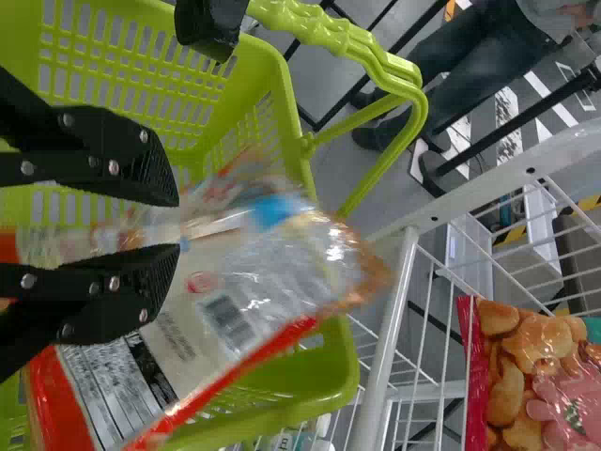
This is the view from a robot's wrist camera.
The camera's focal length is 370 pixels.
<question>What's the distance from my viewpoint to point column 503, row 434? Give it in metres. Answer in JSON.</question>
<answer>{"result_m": 0.231}</answer>
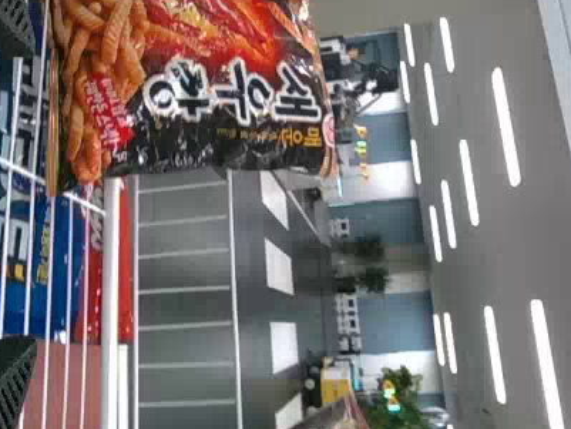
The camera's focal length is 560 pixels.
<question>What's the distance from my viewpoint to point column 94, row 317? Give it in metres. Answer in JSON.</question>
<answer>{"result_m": 0.430}</answer>
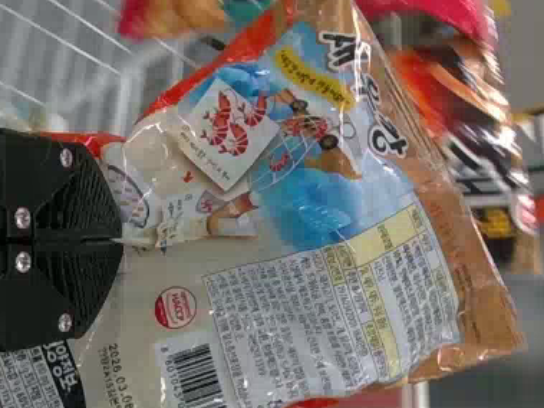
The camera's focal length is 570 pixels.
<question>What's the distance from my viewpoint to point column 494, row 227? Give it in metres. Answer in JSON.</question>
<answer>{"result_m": 0.316}</answer>
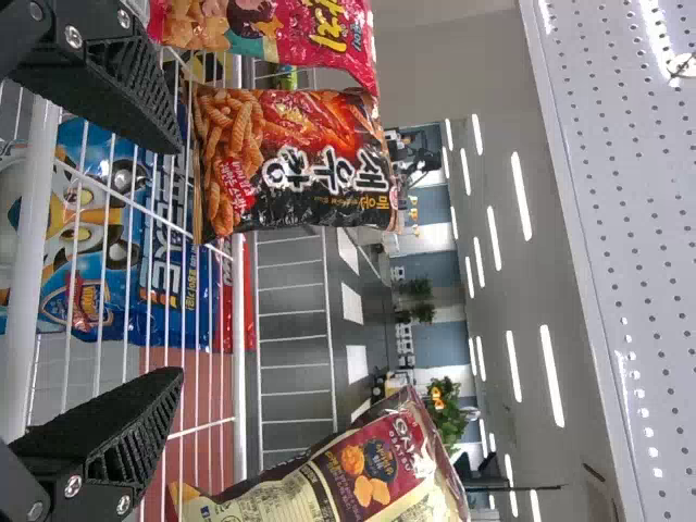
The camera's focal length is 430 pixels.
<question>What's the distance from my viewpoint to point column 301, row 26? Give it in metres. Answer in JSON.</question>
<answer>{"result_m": 0.408}</answer>
